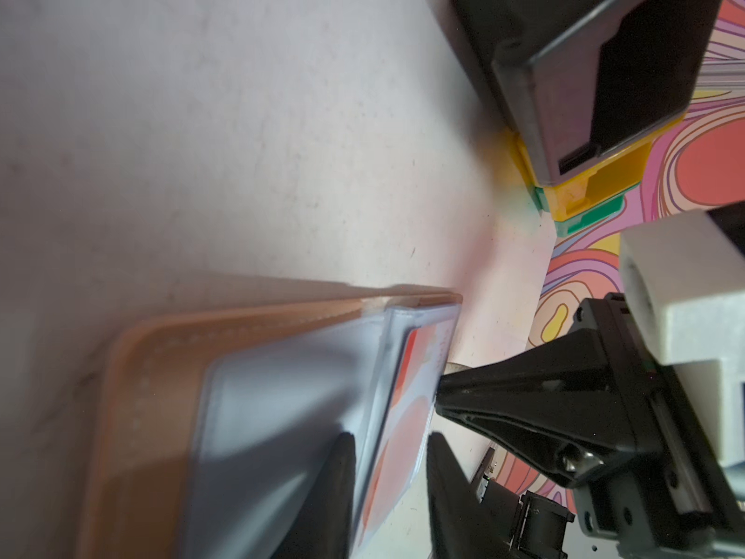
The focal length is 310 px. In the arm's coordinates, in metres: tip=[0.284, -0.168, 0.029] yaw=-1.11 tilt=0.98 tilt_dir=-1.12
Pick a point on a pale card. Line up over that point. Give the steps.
Pale card: at (405, 378)
Going straight down, the gripper lands at: (352, 432)
Gap right in the picture ≈ 0.030 m
Gap up in the picture ≈ -0.002 m
Picture right, in the arm's axes = (cos(yaw), sin(yaw)) = (cos(-1.11), sin(-1.11)) = (0.445, -0.896)
Picture up, in the arm's axes = (-sin(yaw), cos(yaw)) = (0.896, 0.445)
Move = gap right × picture right + gap up × picture up = 0.030 × (0.445, -0.896) + (-0.002) × (0.896, 0.445) = (0.012, -0.028) m
Goal = tip + move = (0.284, -0.168) + (0.012, -0.028) = (0.296, -0.196) m
Distance to move = √(0.012² + (-0.028)²) = 0.030 m
Already lined up (within 0.02 m)? 0.030 ≥ 0.02, so no
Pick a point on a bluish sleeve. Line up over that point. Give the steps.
Bluish sleeve: at (280, 411)
Going straight down, the gripper lands at: (352, 432)
Gap right in the picture ≈ -0.022 m
Gap up in the picture ≈ 0.028 m
Picture right, in the arm's axes = (cos(yaw), sin(yaw)) = (cos(-1.11), sin(-1.11)) = (0.445, -0.896)
Picture up, in the arm's axes = (-sin(yaw), cos(yaw)) = (0.896, 0.445)
Move = gap right × picture right + gap up × picture up = -0.022 × (0.445, -0.896) + 0.028 × (0.896, 0.445) = (0.015, 0.032) m
Goal = tip + move = (0.284, -0.168) + (0.015, 0.032) = (0.299, -0.136) m
Distance to move = √(0.015² + 0.032²) = 0.035 m
Already lined up (within 0.02 m)? 0.035 ≥ 0.02, so no
